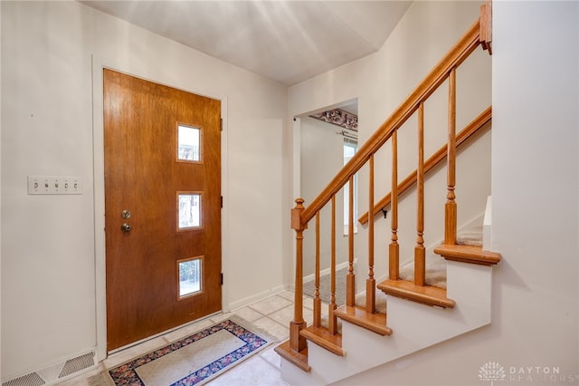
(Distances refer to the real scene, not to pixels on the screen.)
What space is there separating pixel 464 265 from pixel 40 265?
2.26 meters

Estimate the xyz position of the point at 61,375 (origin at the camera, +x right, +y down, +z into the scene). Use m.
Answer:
(-1.39, 1.11, 1.56)

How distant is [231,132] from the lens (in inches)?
98.3

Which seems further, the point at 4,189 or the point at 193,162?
the point at 193,162

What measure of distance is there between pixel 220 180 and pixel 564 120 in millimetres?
2222

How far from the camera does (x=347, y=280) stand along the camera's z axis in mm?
1337

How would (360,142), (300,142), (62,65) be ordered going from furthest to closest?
1. (300,142)
2. (360,142)
3. (62,65)

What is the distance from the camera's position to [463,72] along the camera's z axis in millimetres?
1713

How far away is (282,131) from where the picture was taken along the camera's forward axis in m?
2.98

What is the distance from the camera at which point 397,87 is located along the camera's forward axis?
2082mm

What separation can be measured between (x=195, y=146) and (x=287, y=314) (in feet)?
5.77

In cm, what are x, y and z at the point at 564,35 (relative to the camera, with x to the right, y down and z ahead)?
(80, -46, 74)

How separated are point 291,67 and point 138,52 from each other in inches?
52.7

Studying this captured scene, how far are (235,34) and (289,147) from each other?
1.28 m

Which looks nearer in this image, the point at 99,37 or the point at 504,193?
the point at 504,193

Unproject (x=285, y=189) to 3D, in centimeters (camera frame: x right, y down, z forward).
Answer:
(-5, -4, 302)

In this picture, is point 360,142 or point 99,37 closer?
point 99,37

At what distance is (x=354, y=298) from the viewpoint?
1.32 metres

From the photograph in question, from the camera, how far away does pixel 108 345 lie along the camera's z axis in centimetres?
179

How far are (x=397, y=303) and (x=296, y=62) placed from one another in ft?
7.41

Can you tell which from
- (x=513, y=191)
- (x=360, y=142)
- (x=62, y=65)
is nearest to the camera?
(x=513, y=191)

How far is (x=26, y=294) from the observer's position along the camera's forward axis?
60.0 inches

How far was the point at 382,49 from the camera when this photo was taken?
2234 millimetres
